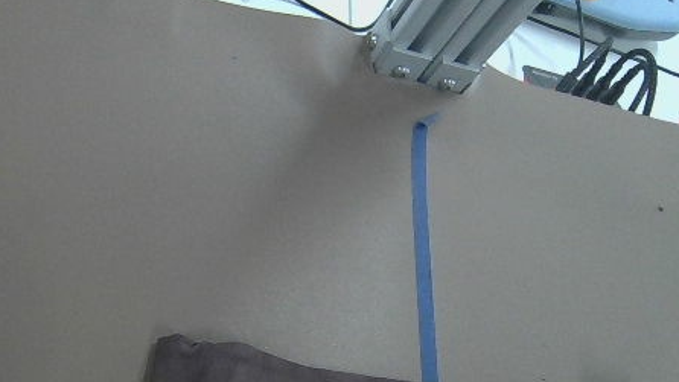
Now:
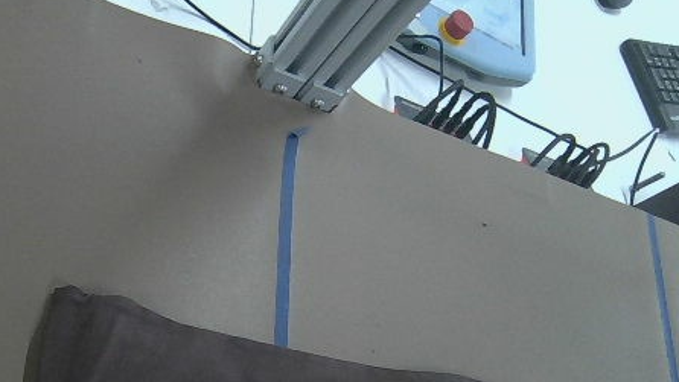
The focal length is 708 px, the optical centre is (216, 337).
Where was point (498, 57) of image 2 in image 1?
[641, 7]
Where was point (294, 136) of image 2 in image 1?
[422, 125]
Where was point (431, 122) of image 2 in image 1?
[572, 91]
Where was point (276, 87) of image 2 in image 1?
[396, 70]
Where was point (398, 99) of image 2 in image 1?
[527, 69]
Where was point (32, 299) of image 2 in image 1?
[133, 354]
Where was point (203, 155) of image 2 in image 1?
[317, 161]
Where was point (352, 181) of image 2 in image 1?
[496, 173]
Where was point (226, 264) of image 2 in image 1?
[355, 289]
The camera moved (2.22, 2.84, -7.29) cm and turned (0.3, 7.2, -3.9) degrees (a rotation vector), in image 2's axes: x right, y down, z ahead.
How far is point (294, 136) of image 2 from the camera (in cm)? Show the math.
Same point in image 1: (422, 125)
Lens distortion: small
Without the rotation = (422, 125) rotated by (-0.3, -7.2, 3.9) degrees = (341, 146)
Disparity in x = 341 − 294 = 47 px
Pixels from centre = 341 − 216 = 125 px
Depth = (focal length × move right − pixels from centre × move ahead) ÷ disparity = (708 × 2.22 − 125 × (-7.29)) ÷ 47 = (1571.76 − (-911.25)) ÷ 47 = 2483.01 ÷ 47 = 52.8 cm
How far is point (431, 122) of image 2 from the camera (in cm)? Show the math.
Same point in image 1: (572, 91)
Lens distortion: small
Without the rotation = (572, 91) rotated by (-0.3, -7.2, 3.9) degrees = (481, 129)
Disparity in x = 481 − 431 = 50 px
Pixels from centre = 481 − 216 = 265 px
Depth = (focal length × move right − pixels from centre × move ahead) ÷ disparity = (708 × 2.22 − 265 × (-7.29)) ÷ 50 = (1571.76 − (-1931.85)) ÷ 50 = 3503.61 ÷ 50 = 70.1 cm
